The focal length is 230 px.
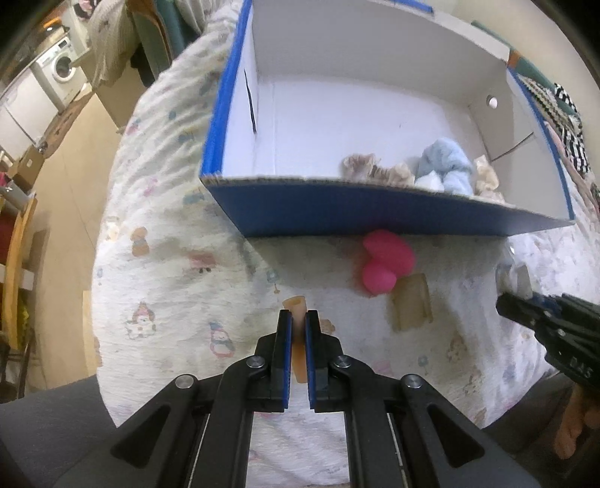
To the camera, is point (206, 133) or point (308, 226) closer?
point (308, 226)

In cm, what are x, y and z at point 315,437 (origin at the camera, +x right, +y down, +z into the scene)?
(1.4, 14.2, 13.9)

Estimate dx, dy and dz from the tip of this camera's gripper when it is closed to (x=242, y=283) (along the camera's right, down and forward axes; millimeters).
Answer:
(-43, -13, 47)

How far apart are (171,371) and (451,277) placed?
263mm

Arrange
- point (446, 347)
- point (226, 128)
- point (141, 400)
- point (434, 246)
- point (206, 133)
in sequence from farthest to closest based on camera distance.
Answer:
point (206, 133) → point (434, 246) → point (446, 347) → point (141, 400) → point (226, 128)

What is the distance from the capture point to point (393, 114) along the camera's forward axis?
225 mm

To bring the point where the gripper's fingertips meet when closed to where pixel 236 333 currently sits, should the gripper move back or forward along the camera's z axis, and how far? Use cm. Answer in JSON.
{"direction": "forward", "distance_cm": 3.7}

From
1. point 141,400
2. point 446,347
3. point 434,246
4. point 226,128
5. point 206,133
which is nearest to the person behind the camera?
point 226,128

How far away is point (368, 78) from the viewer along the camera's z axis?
233 millimetres

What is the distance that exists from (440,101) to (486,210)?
0.257 metres

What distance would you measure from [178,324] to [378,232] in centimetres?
17.5

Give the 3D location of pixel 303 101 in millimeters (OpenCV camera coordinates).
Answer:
(7, -177, 223)

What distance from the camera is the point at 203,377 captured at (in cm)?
15.2

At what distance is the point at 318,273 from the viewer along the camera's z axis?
0.185 meters

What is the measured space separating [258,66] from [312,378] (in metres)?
0.315

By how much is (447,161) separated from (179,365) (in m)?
0.296

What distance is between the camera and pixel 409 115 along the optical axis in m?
0.227

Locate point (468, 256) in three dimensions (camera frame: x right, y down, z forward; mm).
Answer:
(184, 1, 199)

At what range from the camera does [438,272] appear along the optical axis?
191mm

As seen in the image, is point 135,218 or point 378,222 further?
point 135,218

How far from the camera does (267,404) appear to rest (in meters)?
0.066

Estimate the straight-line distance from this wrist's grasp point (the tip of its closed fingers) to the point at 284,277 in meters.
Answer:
0.055

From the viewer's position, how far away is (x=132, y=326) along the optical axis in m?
0.151

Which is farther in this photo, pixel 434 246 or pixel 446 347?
pixel 434 246

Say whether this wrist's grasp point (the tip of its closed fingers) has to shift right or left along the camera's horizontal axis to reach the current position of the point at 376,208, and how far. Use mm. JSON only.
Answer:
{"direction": "right", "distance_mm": 42}

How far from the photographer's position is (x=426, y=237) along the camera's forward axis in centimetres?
20.2

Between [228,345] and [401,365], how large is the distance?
141mm
